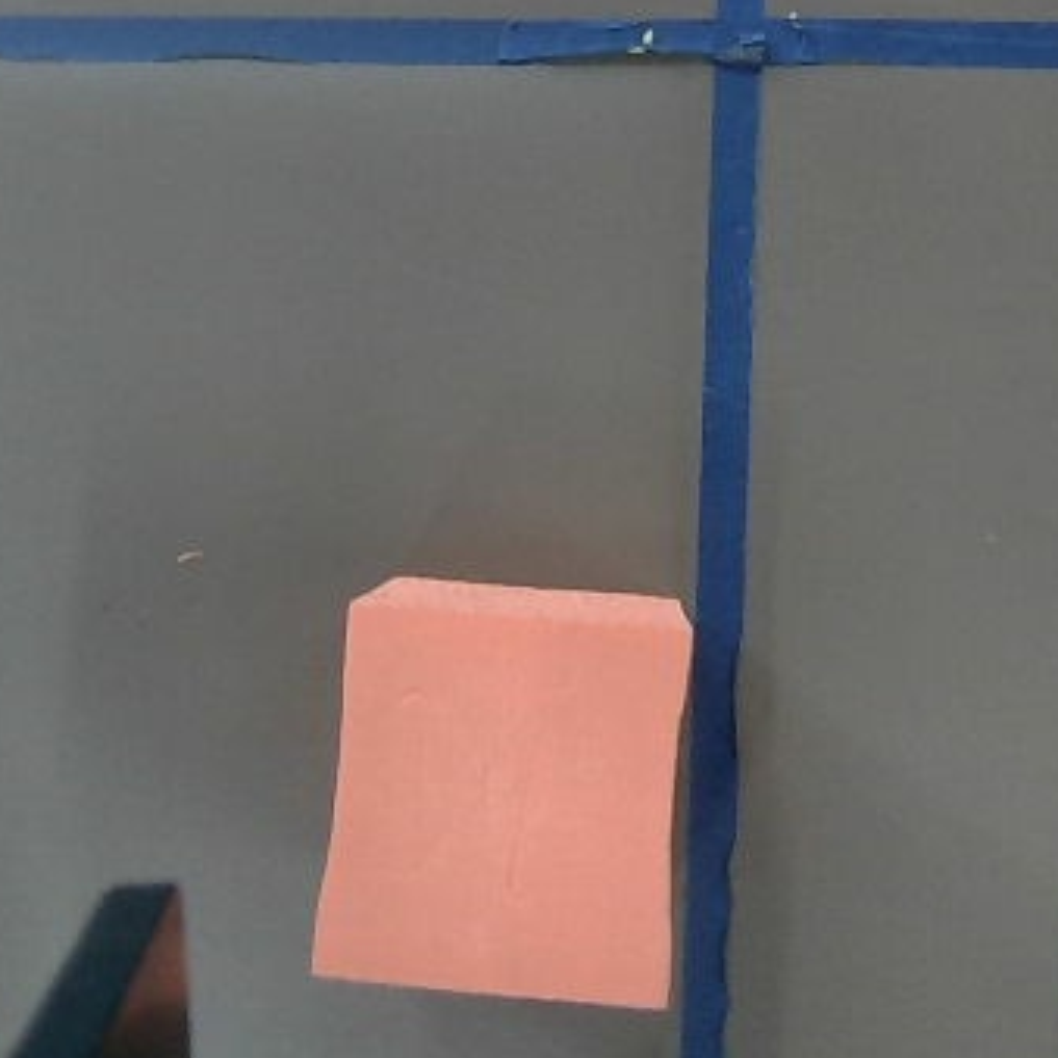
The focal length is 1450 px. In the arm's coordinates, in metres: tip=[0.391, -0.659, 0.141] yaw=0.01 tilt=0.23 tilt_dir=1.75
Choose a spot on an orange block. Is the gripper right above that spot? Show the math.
Orange block: pixel (513, 713)
Where the gripper would land: (606, 797)
Offset right in the picture ≈ -0.016 m
Offset up in the picture ≈ 0.014 m
Picture right, in the arm's axes = (cos(yaw), sin(yaw)) = (cos(0.01), sin(0.01)) = (1.000, 0.010)
Picture up, in the arm's axes = (-sin(yaw), cos(yaw)) = (-0.010, 1.000)
Move = offset right × picture right + offset up × picture up = -0.016 × (1.000, 0.010) + 0.014 × (-0.010, 1.000) = (-0.016, 0.014) m
Goal = tip + move = (0.391, -0.659) + (-0.016, 0.014) = (0.375, -0.645) m
Length of the move = √((-0.016)² + 0.014²) = 0.021 m
Lined up (within 0.02 m)? 0.021 ≥ 0.02, so no
